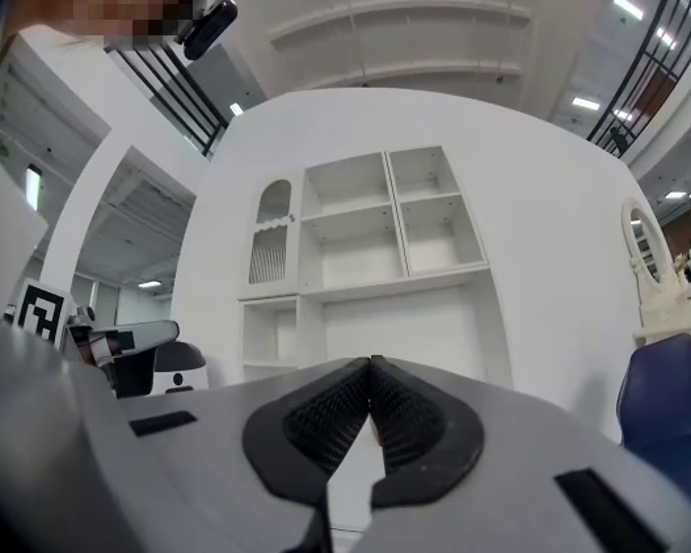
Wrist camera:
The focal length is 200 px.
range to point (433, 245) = 34.2 inches
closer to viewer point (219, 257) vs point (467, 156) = point (467, 156)
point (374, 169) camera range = 35.9 inches
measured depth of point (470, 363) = 27.6 inches
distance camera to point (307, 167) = 35.2 inches
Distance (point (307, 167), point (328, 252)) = 17.4 inches
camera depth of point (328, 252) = 39.6 inches
